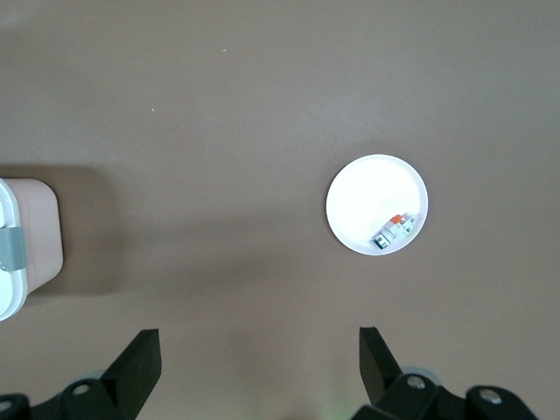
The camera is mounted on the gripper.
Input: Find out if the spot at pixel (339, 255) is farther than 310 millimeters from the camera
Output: Yes
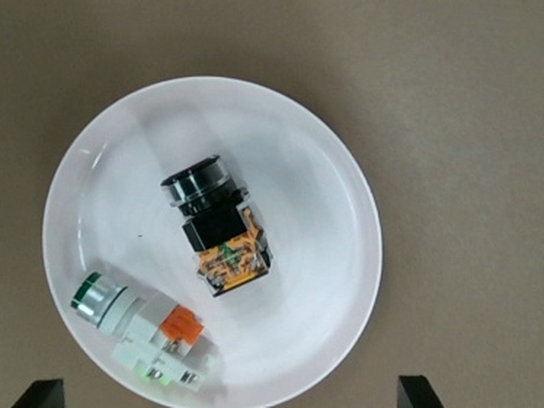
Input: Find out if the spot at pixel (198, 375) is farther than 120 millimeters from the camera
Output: Yes
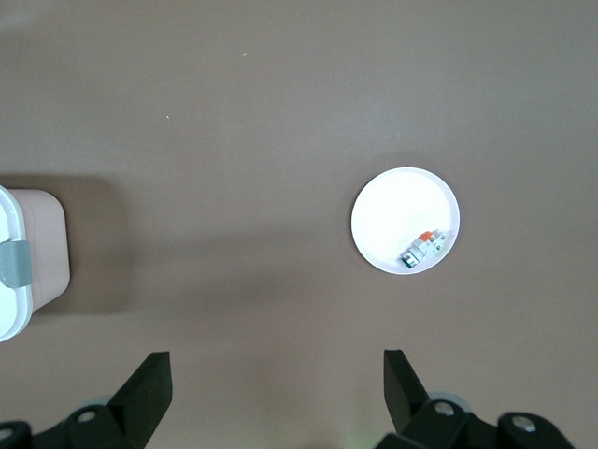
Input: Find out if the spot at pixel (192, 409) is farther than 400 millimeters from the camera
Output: Yes
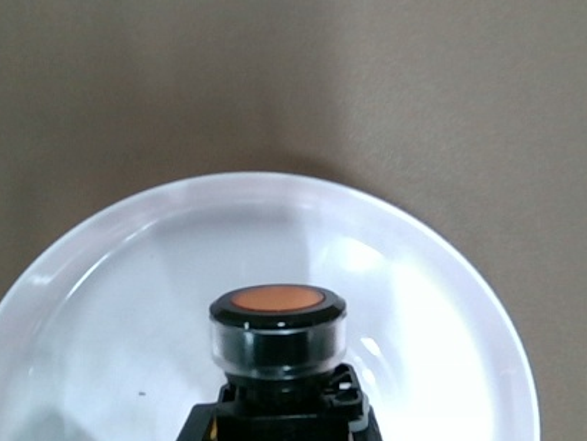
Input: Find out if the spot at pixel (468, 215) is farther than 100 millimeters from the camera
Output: Yes
